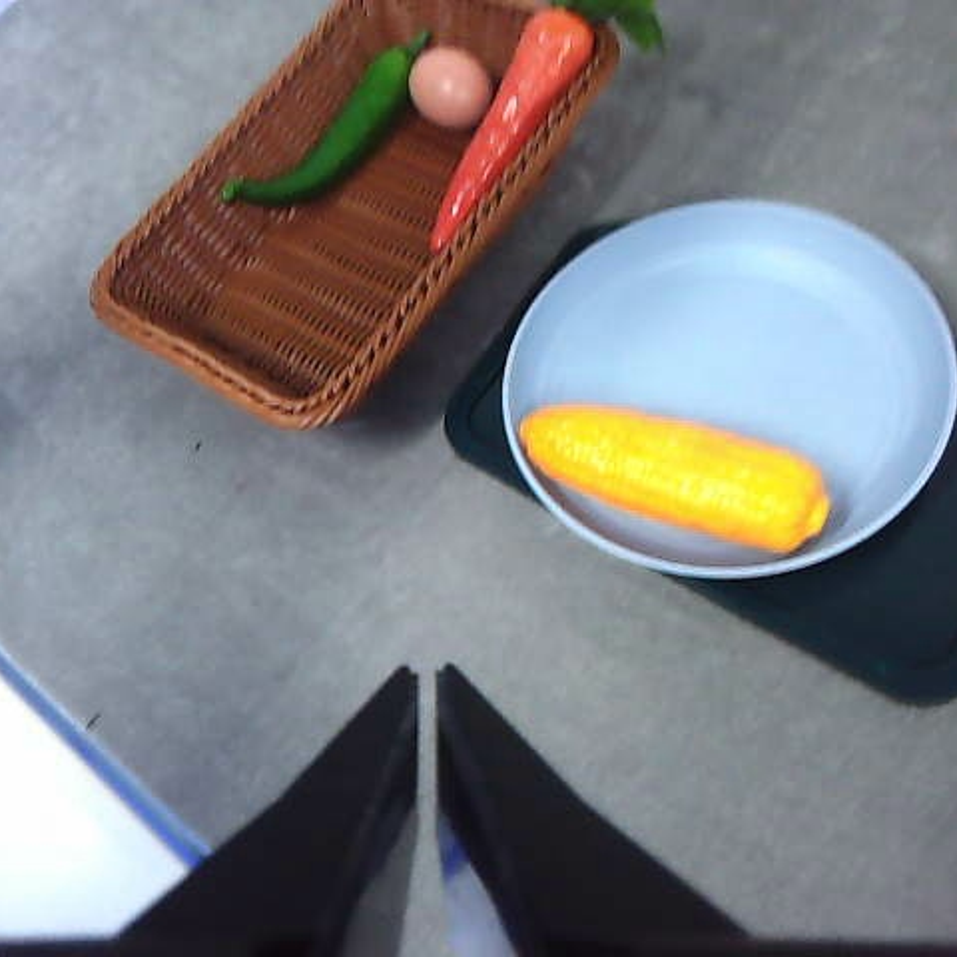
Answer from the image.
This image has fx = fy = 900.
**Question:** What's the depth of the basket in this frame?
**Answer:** 536 mm

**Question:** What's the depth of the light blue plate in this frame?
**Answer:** 454 mm

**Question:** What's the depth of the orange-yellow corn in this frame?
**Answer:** 378 mm

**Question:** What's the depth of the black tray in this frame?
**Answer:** 375 mm

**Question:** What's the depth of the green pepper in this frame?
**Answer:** 555 mm

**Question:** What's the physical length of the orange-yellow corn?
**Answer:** 136 mm

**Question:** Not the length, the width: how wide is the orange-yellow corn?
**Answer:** 45 mm

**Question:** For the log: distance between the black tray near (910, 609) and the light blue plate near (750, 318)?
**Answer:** 161 mm

